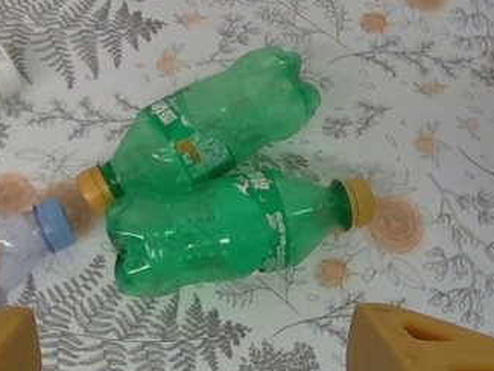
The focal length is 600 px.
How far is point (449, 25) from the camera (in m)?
0.472
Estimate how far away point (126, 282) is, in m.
0.335
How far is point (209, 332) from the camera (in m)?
0.363
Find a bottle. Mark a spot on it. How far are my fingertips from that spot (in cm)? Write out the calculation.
Where the fingertips would meet: pixel (193, 335), depth ≈ 9.4 cm
Bottle: pixel (247, 224), depth ≈ 33.3 cm
Forward = object depth - fingertip depth = 33.3 - 9.4 = 23.9 cm
Right of the fingertips ≈ 3.1 cm
Down from the fingertips ≈ 2.5 cm
Straight-line distance = √(forward² + right² + down²) = √(23.9² + 3.1² + 2.5²) = 24.2 cm
